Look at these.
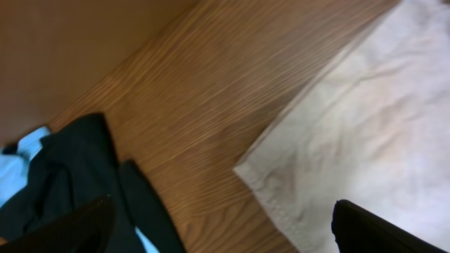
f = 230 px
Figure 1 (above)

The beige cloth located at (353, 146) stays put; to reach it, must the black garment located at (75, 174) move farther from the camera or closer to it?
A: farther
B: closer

B

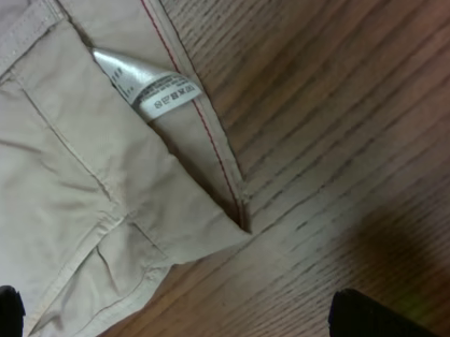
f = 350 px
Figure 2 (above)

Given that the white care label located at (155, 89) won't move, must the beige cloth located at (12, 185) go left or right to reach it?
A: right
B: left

A

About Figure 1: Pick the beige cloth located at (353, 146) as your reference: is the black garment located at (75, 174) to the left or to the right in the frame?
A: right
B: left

B

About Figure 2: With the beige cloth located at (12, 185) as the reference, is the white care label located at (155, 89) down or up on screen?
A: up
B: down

A

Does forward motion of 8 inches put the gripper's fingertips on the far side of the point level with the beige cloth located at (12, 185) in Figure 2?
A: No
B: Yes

B

